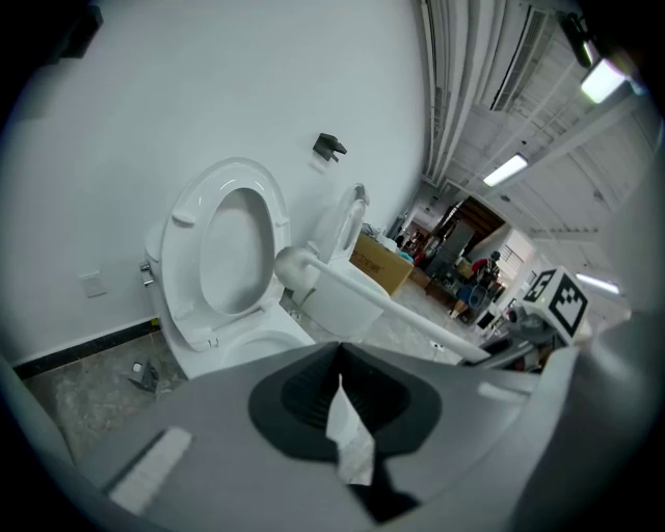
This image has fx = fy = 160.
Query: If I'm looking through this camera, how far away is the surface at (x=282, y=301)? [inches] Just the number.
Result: 46
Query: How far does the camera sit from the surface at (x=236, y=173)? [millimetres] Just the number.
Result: 270
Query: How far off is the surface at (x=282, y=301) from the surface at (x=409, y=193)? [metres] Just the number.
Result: 4.10
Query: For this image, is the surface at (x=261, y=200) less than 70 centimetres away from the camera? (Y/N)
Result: Y
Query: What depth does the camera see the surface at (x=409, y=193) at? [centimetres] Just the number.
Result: 372
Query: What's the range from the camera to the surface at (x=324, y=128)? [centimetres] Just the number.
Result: 69
